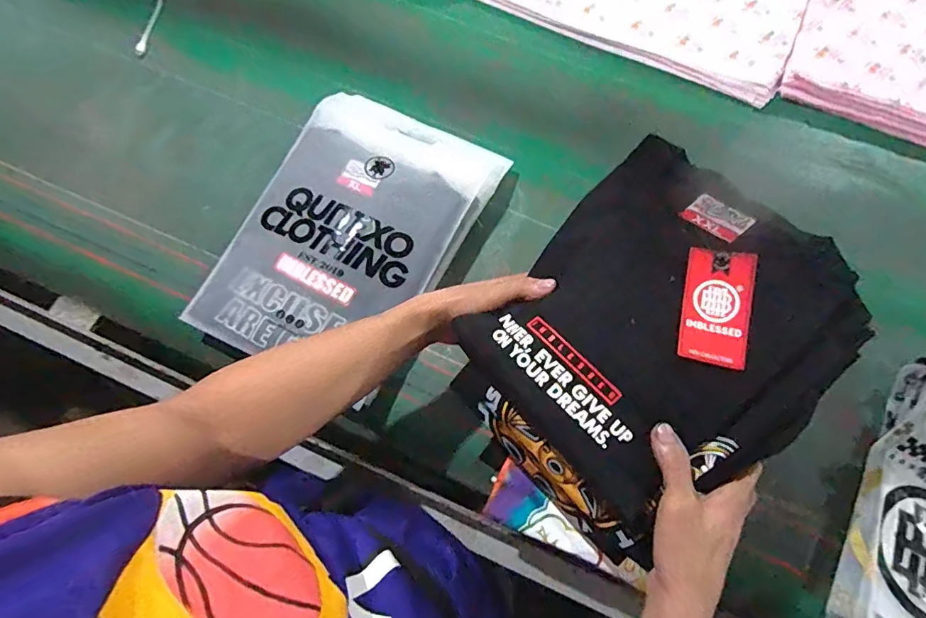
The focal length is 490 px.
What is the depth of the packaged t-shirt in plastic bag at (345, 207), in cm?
61.1
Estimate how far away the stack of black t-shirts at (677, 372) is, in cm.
40.8
